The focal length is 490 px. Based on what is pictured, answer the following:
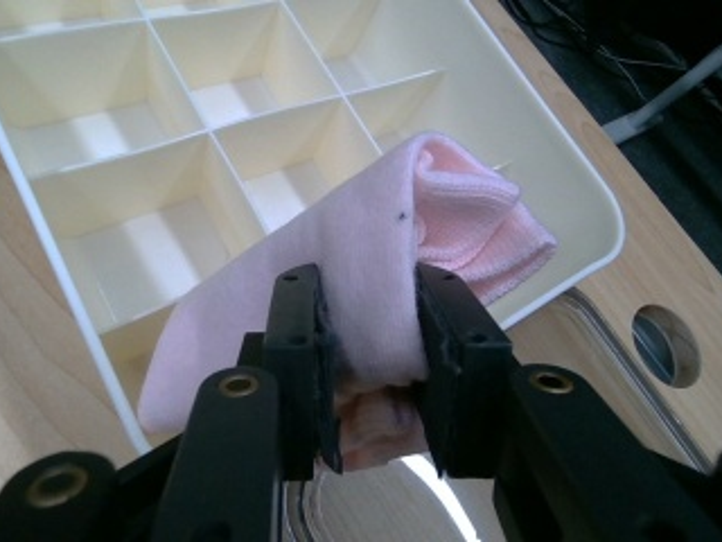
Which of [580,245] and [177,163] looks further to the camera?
[580,245]

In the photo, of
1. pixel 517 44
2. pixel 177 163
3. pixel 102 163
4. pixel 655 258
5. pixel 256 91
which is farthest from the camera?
pixel 517 44

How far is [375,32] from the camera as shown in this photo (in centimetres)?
26.8

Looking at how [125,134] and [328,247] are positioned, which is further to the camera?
[125,134]

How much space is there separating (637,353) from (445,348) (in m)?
0.255

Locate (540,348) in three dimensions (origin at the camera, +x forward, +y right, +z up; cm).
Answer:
(26.1, 9.2, -4.0)

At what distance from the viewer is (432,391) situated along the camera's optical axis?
8.3 centimetres

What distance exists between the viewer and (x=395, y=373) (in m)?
0.088

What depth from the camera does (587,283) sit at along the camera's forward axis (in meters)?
0.295

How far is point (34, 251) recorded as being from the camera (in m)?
0.187

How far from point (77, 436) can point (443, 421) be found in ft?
0.498

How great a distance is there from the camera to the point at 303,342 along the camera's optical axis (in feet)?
0.241

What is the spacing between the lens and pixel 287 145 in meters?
0.224

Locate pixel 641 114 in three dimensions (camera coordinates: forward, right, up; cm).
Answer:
(148.8, 81.2, 45.7)

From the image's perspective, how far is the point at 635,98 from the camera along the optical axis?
5.225 feet

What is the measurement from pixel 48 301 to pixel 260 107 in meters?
0.138

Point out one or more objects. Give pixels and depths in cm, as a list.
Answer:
- boxes (217, 136): 18.7 cm
- soft pink cloth (375, 281): 9.0 cm

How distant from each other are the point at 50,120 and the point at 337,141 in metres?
0.129
